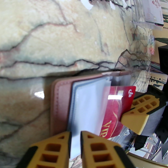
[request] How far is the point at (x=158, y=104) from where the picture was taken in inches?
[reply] about 4.9in
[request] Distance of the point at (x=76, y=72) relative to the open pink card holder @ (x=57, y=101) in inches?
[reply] about 1.1in
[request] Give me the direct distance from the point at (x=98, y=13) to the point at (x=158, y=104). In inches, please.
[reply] about 5.4in
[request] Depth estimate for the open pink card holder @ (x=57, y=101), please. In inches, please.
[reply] about 3.0in
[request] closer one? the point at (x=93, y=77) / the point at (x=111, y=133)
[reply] the point at (x=93, y=77)
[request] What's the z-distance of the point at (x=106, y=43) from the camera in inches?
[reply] about 4.5in
